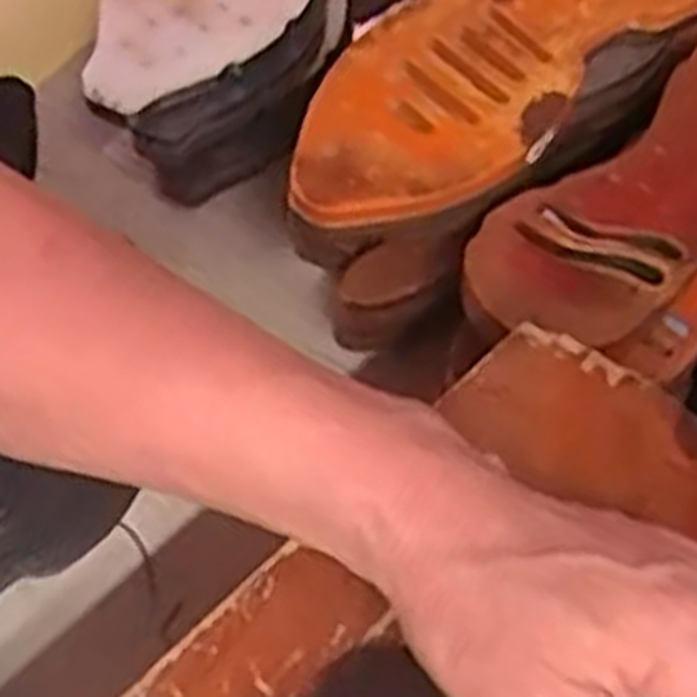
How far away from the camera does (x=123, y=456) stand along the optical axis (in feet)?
1.21

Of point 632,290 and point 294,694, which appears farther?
point 632,290

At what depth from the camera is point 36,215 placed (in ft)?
1.22

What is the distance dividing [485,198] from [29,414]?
26.7 centimetres

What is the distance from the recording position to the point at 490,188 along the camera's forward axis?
0.58m

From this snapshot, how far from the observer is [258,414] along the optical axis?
0.35m

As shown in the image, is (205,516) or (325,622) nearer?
(325,622)

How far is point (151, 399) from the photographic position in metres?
0.35

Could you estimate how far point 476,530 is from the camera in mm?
337

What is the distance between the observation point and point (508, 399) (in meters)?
0.44

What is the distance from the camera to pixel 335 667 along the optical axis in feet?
1.25

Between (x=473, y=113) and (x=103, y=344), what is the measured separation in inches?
11.36

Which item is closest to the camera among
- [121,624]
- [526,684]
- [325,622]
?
[526,684]

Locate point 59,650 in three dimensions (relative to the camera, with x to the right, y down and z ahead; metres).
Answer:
(-0.135, 0.141, 0.592)

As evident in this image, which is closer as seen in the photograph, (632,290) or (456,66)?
(632,290)

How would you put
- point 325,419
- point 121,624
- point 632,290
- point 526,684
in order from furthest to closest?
point 121,624 → point 632,290 → point 325,419 → point 526,684

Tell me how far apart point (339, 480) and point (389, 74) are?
317 mm

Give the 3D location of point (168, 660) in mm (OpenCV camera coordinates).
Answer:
(-55, 95, 386)

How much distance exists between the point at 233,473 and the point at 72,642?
0.907ft

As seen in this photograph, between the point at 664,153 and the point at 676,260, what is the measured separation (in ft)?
0.22

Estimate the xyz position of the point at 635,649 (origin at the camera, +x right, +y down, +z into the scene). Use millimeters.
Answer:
(71, 74, 313)

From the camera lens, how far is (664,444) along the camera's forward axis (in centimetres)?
42.1

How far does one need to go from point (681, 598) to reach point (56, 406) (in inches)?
7.04
